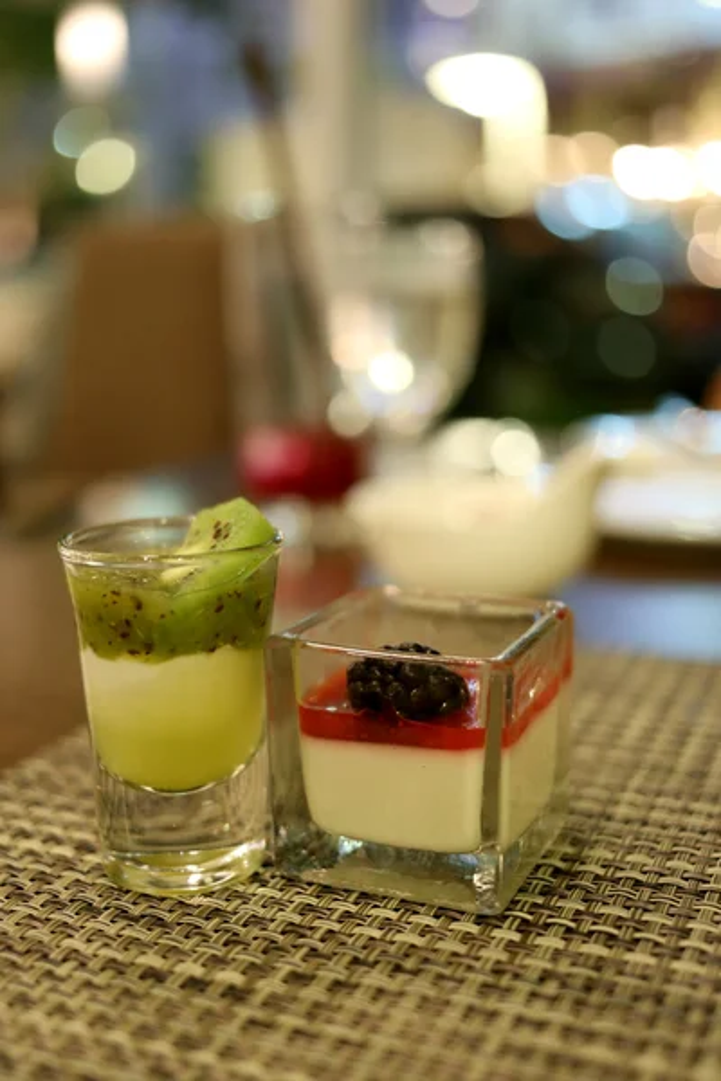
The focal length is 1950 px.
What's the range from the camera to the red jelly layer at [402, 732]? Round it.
Its depth is about 38 cm.

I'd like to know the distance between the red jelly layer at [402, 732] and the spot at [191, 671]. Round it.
About 4 cm, straight-line.

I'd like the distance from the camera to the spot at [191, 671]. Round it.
Looks like 39 cm.

